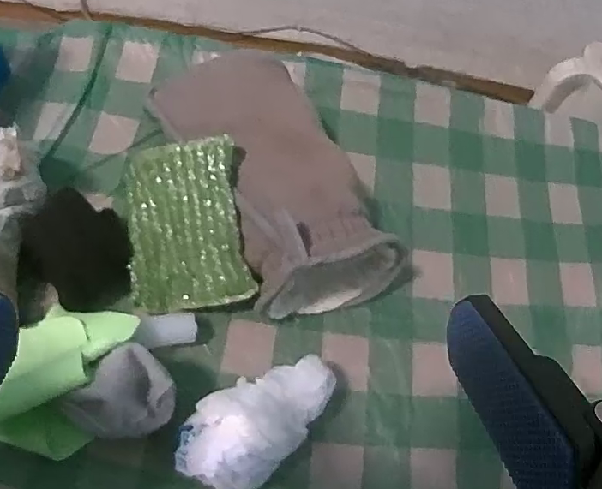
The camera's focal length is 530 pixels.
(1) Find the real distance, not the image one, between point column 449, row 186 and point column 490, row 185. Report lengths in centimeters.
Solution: ~3.6 cm
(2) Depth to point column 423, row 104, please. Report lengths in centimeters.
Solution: ~40.2 cm
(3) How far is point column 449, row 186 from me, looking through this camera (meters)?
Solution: ~0.387 m
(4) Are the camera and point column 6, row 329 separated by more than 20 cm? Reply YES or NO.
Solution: NO
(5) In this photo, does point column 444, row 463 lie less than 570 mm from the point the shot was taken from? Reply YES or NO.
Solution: YES
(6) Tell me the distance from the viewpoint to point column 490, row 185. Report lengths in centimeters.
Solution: ~39.2 cm
